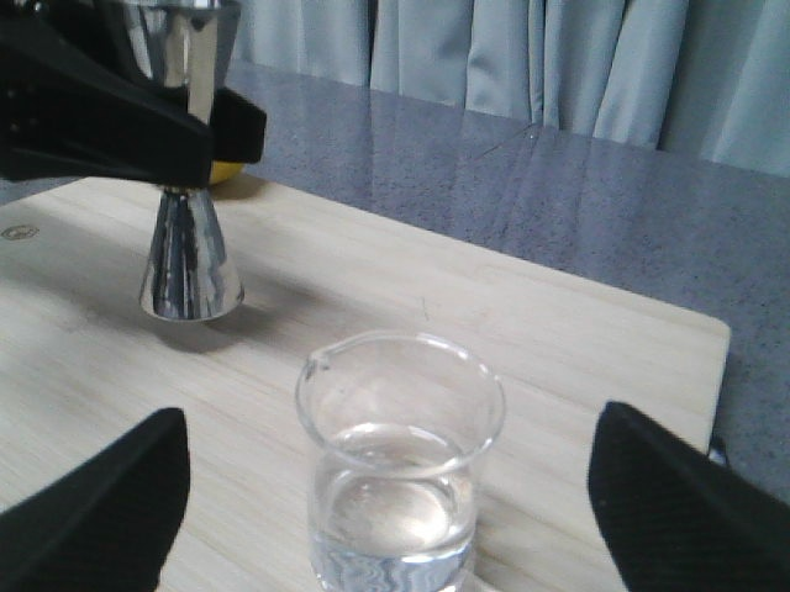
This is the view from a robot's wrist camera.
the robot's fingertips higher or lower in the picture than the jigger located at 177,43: Lower
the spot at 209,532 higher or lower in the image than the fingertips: Lower
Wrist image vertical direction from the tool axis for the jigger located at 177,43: Up
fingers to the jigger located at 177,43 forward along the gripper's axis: 0.106 m
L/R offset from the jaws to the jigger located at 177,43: 0.068 m to the left
